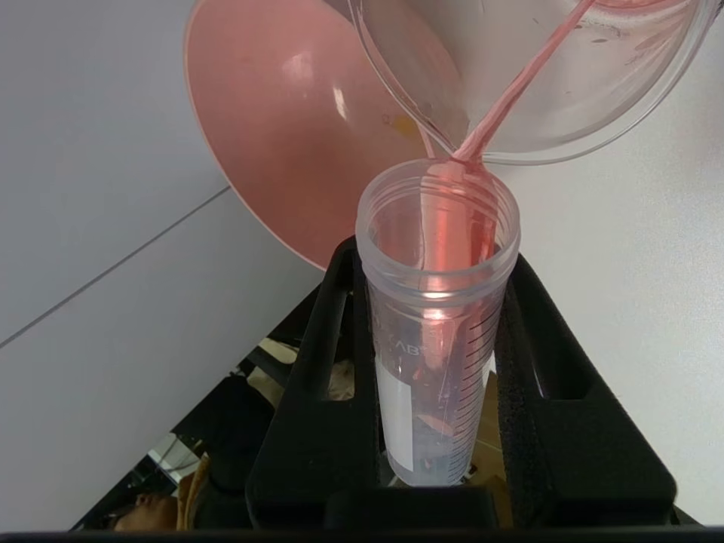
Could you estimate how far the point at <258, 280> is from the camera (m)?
0.616 meters

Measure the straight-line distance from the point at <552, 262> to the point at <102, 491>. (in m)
0.579 meters

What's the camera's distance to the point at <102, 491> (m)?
0.584 meters

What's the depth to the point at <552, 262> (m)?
0.276 meters

